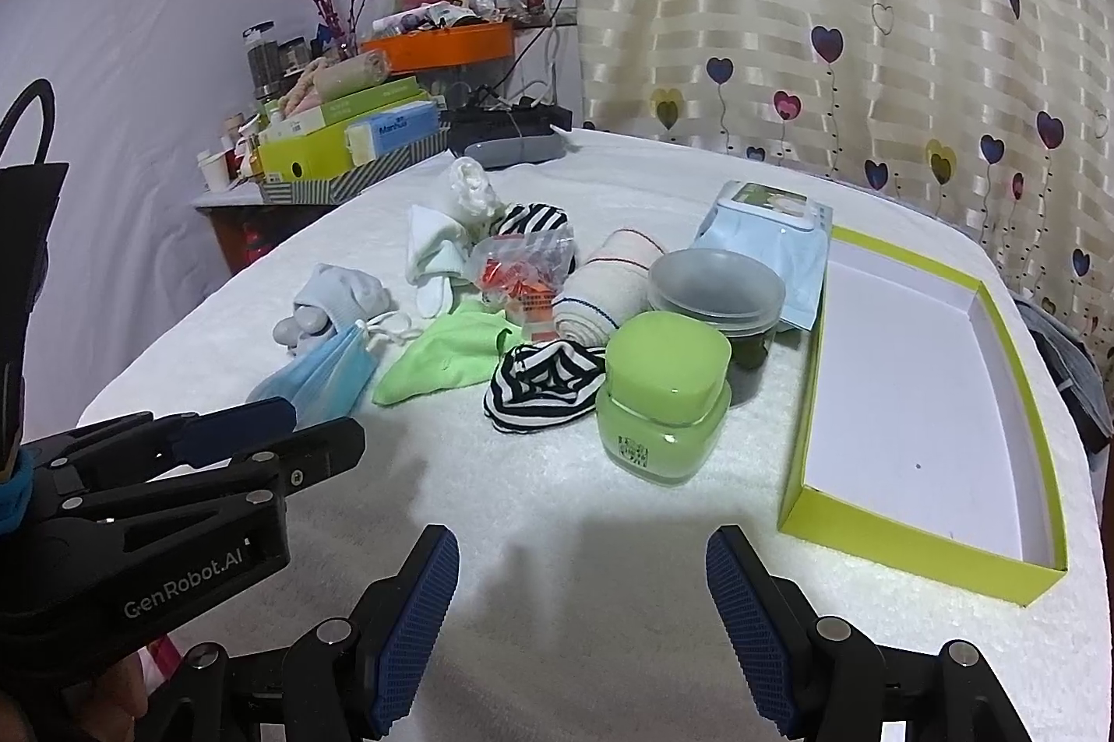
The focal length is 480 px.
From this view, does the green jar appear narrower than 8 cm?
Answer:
Yes
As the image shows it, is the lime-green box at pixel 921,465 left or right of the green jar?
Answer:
Right
